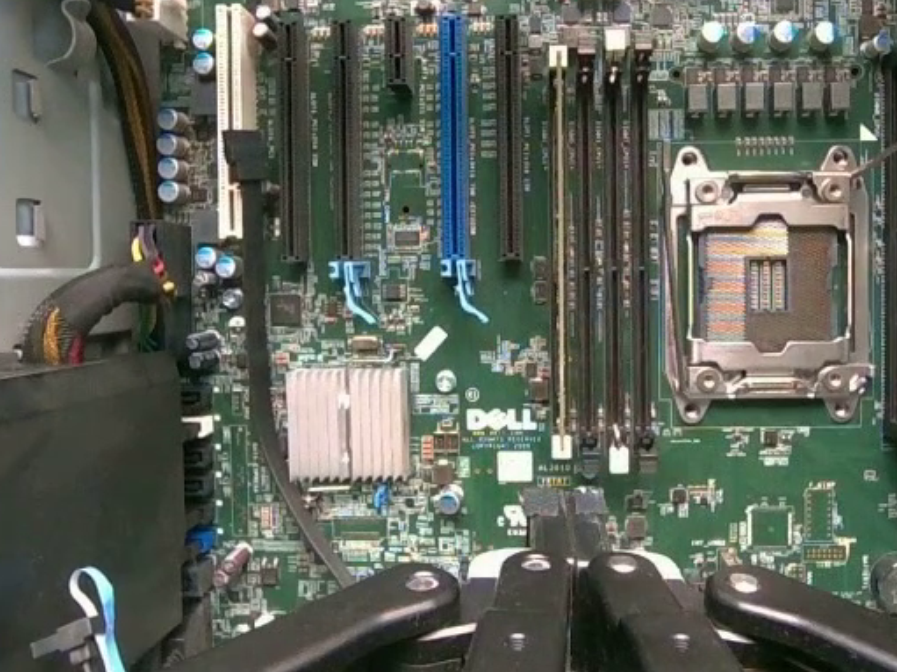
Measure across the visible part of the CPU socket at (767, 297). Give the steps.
Physical size ≈ 8.4 cm
Edge pixels: (766, 173), (768, 399)
Size in the image = √((768 − 766)² + (399 − 173)²) = 226 px
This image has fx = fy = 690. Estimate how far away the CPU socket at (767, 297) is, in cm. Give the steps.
Depth = focal length × physical size ÷ size in the image = 690 × 8.4 ÷ 226 = 25.6 cm
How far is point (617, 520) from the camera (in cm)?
26.3
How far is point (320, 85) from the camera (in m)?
0.265
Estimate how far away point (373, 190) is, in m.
0.265
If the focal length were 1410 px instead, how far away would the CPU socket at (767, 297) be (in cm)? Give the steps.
Depth = focal length × physical size ÷ size in the image = 1410 × 8.4 ÷ 226 = 52.4 cm
